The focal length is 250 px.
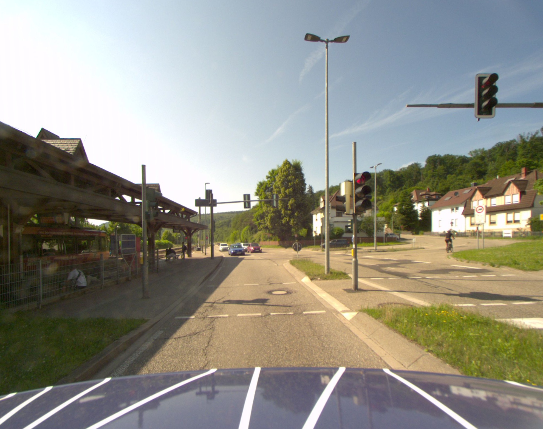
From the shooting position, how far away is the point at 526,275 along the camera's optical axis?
1026cm

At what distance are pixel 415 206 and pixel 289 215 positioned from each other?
45587mm

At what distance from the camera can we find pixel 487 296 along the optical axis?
24.1 ft

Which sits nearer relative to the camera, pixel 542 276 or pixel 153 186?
pixel 542 276

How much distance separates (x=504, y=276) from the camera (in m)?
10.5

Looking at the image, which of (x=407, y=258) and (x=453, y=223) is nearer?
(x=407, y=258)

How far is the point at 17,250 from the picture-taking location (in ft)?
22.6

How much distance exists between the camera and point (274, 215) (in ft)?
155

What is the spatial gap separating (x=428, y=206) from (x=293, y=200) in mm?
53333

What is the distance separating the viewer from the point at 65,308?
628cm

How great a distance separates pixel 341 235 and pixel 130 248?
3848 cm

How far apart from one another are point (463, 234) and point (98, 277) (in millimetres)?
61131

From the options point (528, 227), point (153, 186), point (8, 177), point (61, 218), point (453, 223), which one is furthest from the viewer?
point (453, 223)

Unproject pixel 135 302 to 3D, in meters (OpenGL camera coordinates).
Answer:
(-4.07, -2.62, -7.00)

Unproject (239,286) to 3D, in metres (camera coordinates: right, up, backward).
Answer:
(-1.25, -2.75, -9.20)

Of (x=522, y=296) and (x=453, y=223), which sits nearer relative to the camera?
(x=522, y=296)

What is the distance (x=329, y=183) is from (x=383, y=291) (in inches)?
179

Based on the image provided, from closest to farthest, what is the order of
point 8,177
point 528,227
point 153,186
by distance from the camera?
point 8,177 → point 153,186 → point 528,227

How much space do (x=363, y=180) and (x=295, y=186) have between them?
42.1 meters

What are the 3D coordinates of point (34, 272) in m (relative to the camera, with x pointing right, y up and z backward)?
(-5.76, -1.40, -5.64)

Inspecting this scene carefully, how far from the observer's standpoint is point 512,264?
1266 centimetres

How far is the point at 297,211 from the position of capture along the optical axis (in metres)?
48.8

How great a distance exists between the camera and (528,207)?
4213cm
